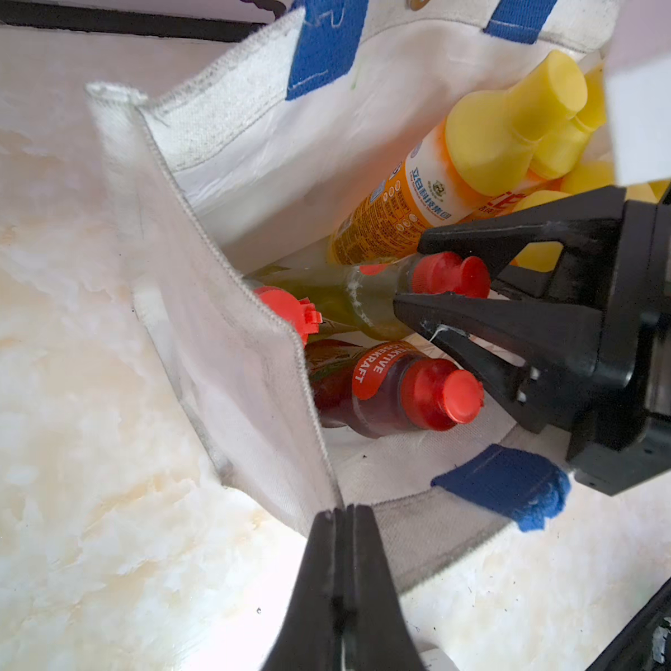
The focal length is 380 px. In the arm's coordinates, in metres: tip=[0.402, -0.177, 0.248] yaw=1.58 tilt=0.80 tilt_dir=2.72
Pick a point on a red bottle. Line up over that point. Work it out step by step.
Red bottle: at (354, 400)
Where the gripper would land: (337, 534)
Gap right in the image ≈ 0.044 m
Gap up in the image ≈ 0.036 m
Image right, in the arm's axes = (cos(yaw), sin(yaw)) = (cos(1.58), sin(1.58)) = (-0.009, 1.000)
Image up, in the arm's axes = (-sin(yaw), cos(yaw)) = (-1.000, -0.009)
Move = gap right × image right + gap up × image up = 0.044 × (-0.009, 1.000) + 0.036 × (-1.000, -0.009) = (-0.036, 0.044) m
Goal = tip + move = (0.402, -0.177) + (-0.036, 0.044) = (0.366, -0.133) m
Distance to move = √((-0.036)² + 0.044²) = 0.057 m
Lined up before the move (within 0.02 m)? 0.057 ≥ 0.02, so no
